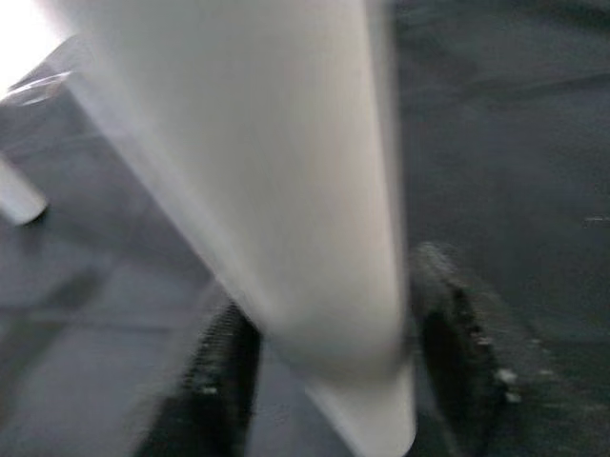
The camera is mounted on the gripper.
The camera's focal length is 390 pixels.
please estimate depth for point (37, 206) I'd say 31.4 centimeters.
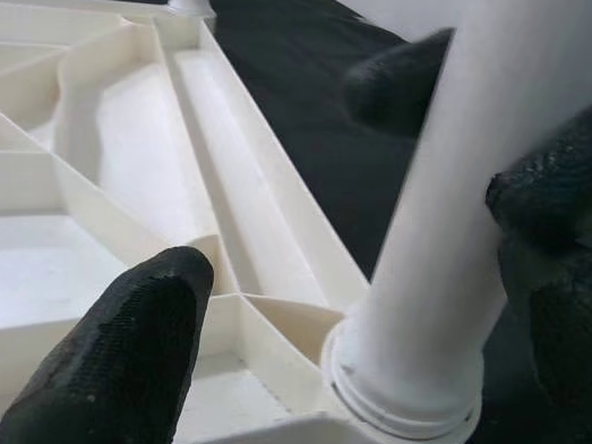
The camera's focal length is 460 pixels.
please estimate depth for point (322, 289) I'd say 22.6 centimeters.
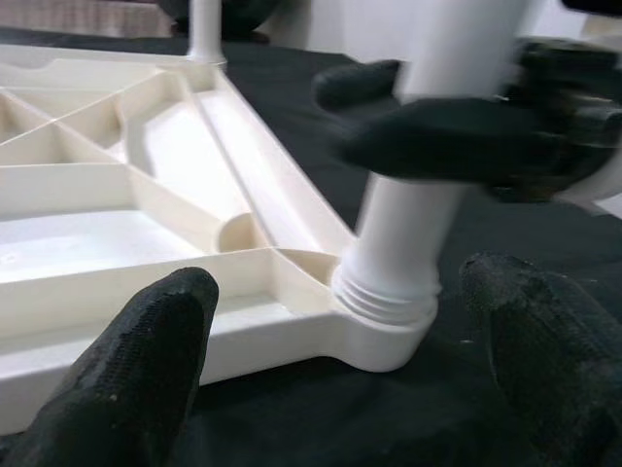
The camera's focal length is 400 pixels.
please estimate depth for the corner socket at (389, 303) I'd say 18.6 centimeters.
